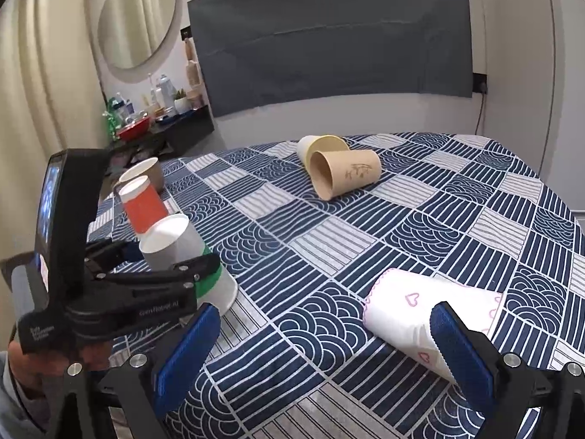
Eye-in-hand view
the brown cup at (x=337, y=174) depth value - 13.0 inches
the brown cup at (x=337, y=174) grip opening - 2.2 inches
the brown cup at (x=337, y=174) maximum length - 4.1 inches
